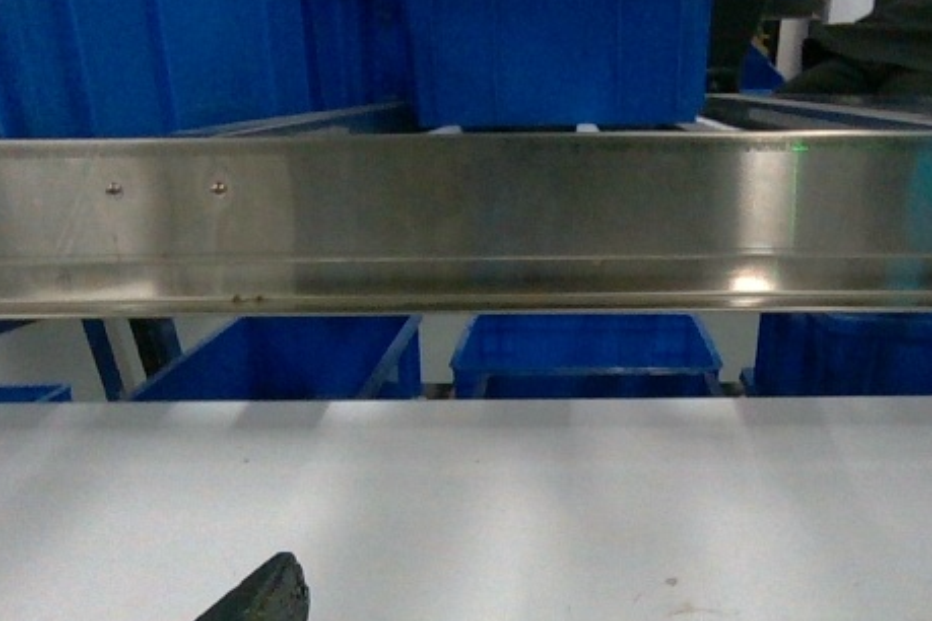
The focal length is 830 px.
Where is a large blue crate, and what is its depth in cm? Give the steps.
Pixel: (589, 35)
Endpoints: (410, 43), (706, 38)
Span in the image = sqrt((706 - 410)^2 + (43 - 38)^2) = 296 px
True span ≈ 31.7 cm
Distance = focal length * true span / span in the image = 830 * 31.7 / 296 = 88.9 cm
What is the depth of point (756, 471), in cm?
47.8
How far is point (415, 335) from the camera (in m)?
1.423
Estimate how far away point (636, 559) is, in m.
0.411
